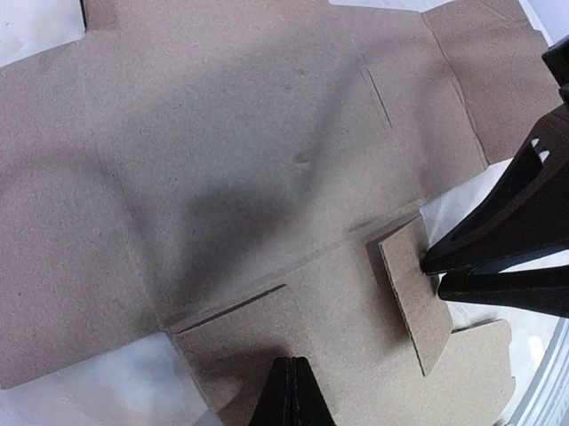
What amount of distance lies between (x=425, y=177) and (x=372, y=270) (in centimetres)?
5.0

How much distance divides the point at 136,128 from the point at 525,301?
0.463ft

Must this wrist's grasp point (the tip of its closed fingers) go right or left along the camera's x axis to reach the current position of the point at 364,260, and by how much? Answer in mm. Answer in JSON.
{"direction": "right", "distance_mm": 28}

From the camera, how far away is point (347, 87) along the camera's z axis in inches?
4.71

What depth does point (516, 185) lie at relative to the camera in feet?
0.297

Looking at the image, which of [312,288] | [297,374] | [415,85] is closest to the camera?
[297,374]

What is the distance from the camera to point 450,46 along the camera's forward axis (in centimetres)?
14.7

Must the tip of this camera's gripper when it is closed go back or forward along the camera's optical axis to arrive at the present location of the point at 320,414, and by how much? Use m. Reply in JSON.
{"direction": "back", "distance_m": 0.033}

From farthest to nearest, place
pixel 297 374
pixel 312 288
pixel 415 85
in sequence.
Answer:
pixel 415 85
pixel 312 288
pixel 297 374

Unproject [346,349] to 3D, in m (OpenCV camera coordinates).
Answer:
(0.023, 0.050, 0.108)

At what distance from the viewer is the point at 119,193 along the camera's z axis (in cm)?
8.6

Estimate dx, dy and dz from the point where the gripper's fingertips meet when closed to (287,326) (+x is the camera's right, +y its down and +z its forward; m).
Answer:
(-0.001, -0.013, 0.006)

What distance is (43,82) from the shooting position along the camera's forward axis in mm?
78

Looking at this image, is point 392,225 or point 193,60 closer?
point 193,60

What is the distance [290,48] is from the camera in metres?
0.112

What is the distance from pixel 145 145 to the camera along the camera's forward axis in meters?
0.090

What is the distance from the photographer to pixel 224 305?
0.308 ft

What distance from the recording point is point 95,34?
0.085m

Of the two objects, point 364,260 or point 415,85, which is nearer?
point 364,260

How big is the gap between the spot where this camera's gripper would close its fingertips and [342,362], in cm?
2.4

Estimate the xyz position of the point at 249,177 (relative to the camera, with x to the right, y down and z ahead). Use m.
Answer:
(-0.012, -0.012, 0.101)

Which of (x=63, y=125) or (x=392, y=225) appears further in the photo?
(x=392, y=225)

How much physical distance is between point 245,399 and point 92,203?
80 millimetres

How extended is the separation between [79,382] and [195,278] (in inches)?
2.10

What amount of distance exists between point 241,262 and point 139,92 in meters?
0.065

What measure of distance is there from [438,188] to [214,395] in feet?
0.411

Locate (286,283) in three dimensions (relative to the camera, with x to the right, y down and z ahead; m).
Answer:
(0.000, 0.023, 0.102)
